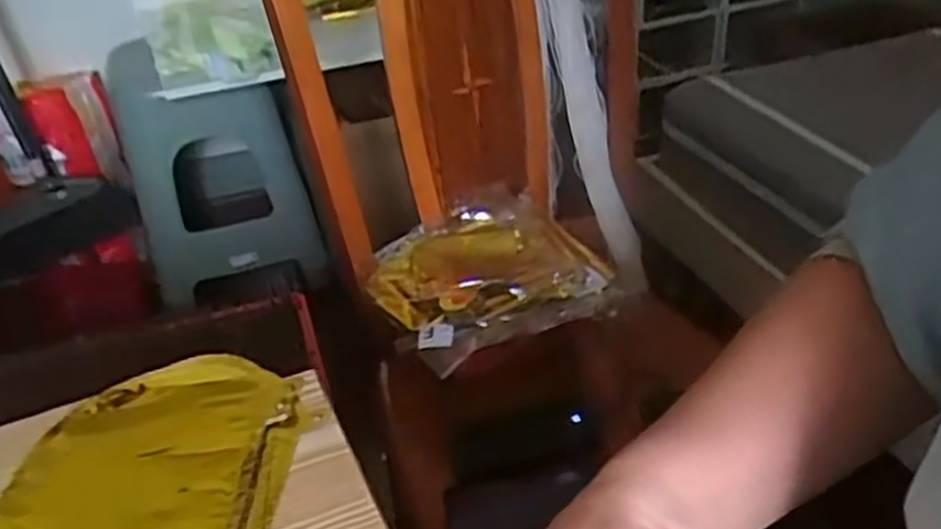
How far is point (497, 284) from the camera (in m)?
0.916
